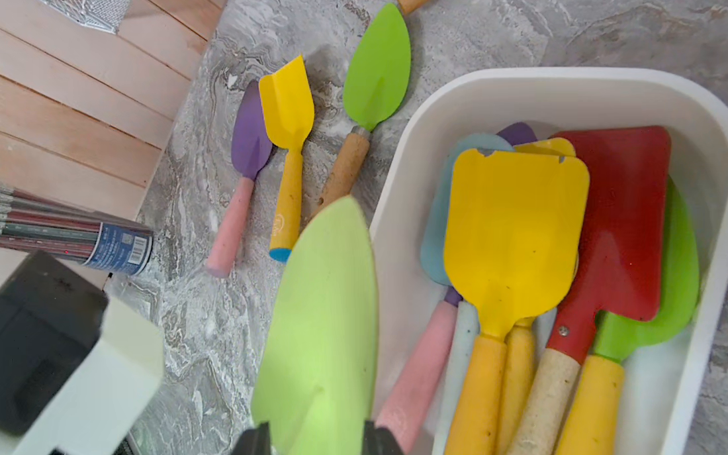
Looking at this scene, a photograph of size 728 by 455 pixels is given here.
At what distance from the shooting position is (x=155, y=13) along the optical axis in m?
0.62

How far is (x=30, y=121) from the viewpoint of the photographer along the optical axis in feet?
1.82

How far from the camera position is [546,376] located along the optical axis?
24.0 cm

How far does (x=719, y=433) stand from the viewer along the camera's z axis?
0.23 m

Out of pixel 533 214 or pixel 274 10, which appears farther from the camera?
pixel 274 10

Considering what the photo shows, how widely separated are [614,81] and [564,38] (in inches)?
4.16

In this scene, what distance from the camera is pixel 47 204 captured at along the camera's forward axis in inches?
18.54

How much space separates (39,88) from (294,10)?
364 millimetres

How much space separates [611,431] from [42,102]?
0.69m

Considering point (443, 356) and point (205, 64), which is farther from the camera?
point (205, 64)

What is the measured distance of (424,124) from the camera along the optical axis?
0.28 metres

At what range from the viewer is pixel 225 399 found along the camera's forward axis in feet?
1.37

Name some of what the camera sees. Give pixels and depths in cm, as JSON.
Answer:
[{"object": "white storage box", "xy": [568, 75], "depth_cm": 23.2}]

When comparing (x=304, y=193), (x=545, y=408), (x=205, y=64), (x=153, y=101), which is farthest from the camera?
(x=153, y=101)

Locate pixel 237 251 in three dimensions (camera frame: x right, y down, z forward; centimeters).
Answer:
(-12.8, 2.1, 43.4)

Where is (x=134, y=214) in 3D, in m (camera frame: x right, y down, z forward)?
(-0.378, -0.020, 0.694)

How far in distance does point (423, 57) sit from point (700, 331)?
27.0 cm

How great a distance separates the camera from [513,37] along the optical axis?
1.091ft
